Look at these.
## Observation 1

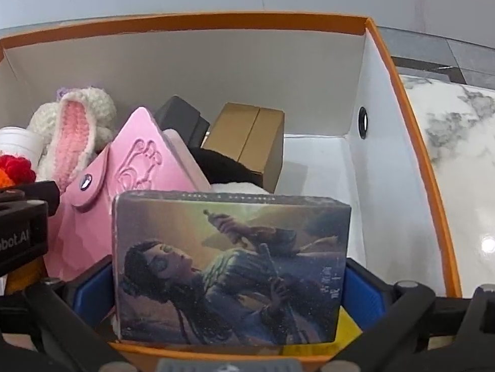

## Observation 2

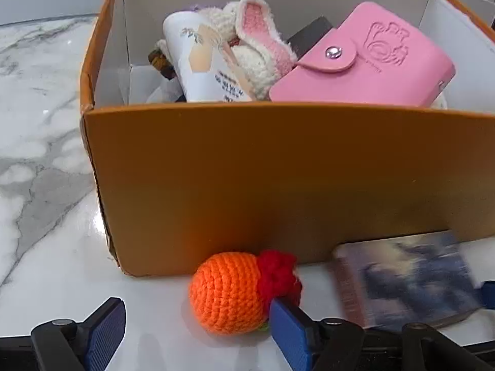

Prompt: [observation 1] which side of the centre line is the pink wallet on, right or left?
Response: Left

